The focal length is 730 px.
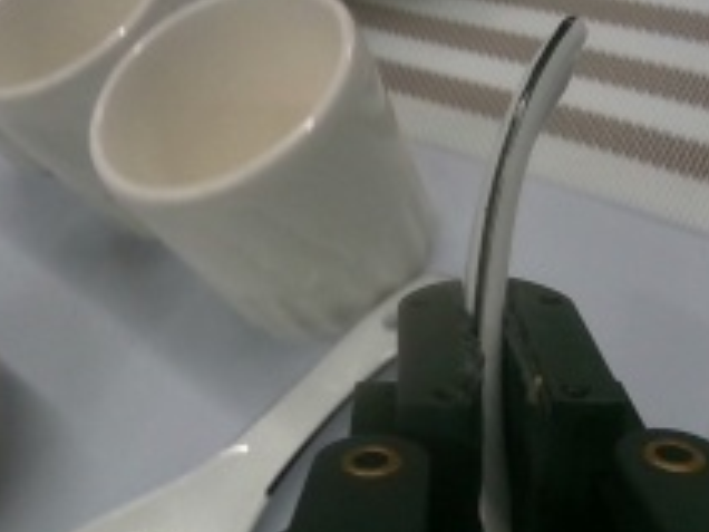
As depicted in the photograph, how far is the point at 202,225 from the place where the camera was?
14.7cm

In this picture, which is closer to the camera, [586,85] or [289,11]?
[289,11]

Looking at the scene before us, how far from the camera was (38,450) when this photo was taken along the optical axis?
210 millimetres

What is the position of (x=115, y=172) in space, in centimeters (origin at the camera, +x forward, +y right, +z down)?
(15.3, -4.8, -1.9)

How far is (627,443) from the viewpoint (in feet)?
0.24

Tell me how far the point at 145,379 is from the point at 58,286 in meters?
0.06

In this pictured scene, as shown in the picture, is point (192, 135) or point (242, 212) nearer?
point (242, 212)

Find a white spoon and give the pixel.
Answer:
(516, 165)

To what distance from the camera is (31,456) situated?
210 millimetres

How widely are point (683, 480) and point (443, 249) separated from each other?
13.3cm

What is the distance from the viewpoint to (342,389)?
17.0 cm

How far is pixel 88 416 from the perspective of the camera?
0.21 m

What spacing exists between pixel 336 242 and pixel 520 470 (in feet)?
0.29

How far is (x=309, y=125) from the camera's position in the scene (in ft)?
0.46

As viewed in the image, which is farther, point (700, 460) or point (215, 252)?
point (215, 252)

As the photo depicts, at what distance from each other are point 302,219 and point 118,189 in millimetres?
37

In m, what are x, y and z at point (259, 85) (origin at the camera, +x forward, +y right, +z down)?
(0.187, -0.024, -0.046)

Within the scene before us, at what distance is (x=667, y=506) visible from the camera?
64 mm
